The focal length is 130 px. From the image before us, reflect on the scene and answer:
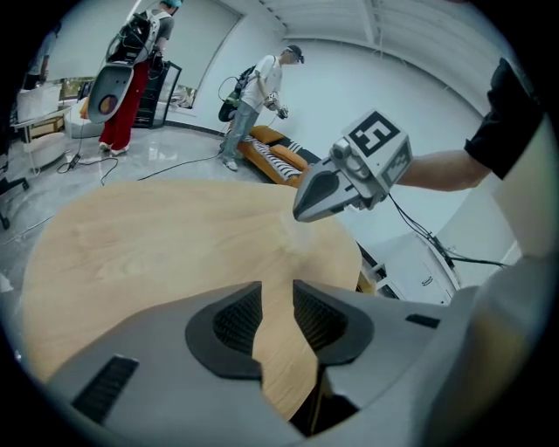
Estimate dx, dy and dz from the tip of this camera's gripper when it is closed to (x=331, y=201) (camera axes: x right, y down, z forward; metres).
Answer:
(0.072, -0.081, 0.076)

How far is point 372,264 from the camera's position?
159.4 cm

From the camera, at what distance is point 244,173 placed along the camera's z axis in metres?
1.64

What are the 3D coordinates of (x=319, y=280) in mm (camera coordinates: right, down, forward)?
(97, 142, 282)

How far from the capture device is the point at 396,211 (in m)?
1.33

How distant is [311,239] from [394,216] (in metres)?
1.69

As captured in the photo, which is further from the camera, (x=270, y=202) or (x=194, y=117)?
(x=194, y=117)

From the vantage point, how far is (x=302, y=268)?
28.6 centimetres

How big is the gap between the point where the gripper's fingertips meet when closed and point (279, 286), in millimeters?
134

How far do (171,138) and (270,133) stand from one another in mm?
1501

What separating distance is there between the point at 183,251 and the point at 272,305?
0.17 metres

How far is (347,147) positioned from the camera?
6.29 inches

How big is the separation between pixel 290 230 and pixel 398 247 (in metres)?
1.88

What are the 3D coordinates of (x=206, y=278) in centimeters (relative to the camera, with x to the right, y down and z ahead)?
(-10.5, 8.7, 17.3)

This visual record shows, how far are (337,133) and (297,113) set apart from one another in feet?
2.56

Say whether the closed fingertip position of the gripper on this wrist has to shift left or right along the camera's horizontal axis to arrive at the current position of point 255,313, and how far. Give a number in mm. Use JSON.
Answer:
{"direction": "left", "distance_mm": 24}

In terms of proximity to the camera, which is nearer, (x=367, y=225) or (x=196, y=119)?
(x=367, y=225)

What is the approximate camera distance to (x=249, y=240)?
0.886 feet

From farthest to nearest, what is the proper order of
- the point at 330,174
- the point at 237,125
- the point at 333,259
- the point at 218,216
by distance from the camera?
1. the point at 237,125
2. the point at 333,259
3. the point at 218,216
4. the point at 330,174

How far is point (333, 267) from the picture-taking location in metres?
0.35

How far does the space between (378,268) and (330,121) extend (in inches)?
86.04

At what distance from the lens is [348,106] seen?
1362 mm

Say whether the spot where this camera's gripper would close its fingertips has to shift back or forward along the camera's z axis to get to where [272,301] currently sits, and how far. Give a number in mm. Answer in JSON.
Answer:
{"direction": "forward", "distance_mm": 88}

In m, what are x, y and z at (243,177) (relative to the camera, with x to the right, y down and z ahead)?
(-0.414, -0.515, 1.534)

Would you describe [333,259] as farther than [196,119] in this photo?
No

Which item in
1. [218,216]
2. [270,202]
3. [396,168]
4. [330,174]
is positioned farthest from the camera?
[270,202]

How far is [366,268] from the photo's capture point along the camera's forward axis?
147.6 centimetres
